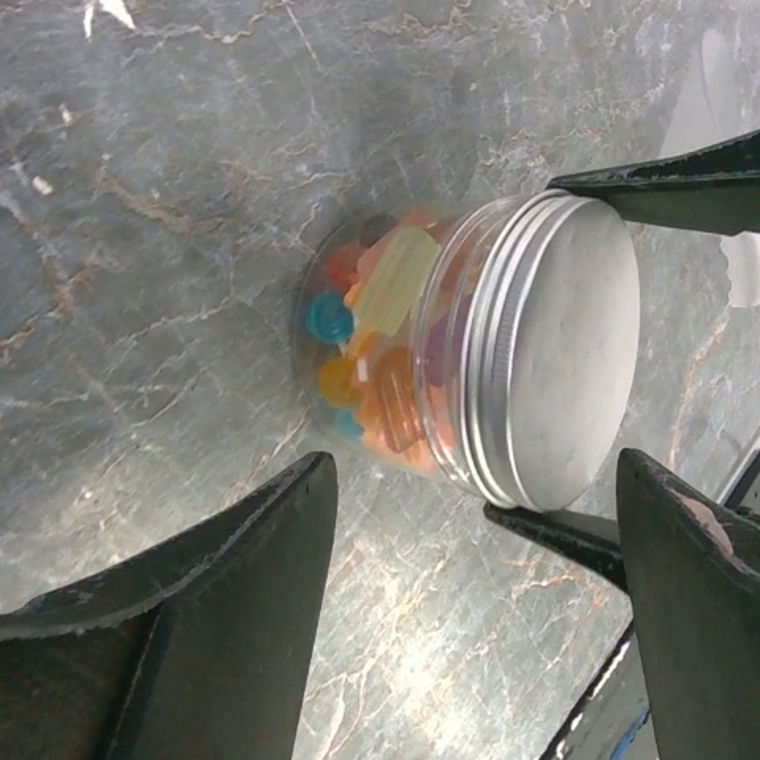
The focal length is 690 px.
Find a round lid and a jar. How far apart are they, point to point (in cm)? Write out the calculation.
Round lid: at (553, 339), depth ≈ 16.6 cm
Jar: at (469, 309), depth ≈ 15.6 cm
Difference across the image ≈ 2.1 cm
Depth difference = 16.6 - 15.6 = 1.0 cm
Distance = √(difference across the image² + depth difference²) = √(2.1² + 1.0²) = 2.3 cm
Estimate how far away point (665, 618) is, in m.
0.109
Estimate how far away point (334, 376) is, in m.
0.185
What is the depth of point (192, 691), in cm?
7.4
